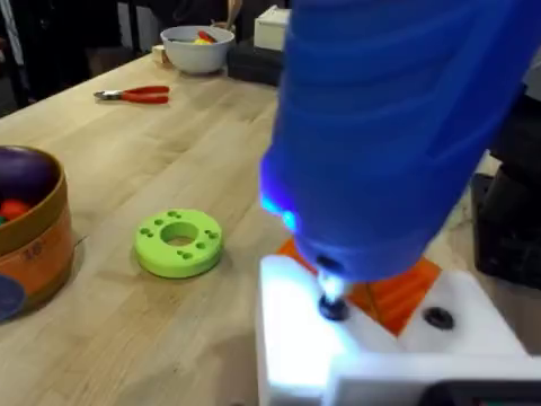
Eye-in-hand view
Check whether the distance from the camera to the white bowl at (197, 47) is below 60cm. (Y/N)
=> N
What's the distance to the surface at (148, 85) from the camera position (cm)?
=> 78.9cm
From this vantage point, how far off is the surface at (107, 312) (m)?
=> 0.341m
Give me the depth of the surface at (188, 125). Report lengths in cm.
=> 65.5cm
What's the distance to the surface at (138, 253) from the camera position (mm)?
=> 382mm
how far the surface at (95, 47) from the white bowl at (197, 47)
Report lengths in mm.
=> 2100mm
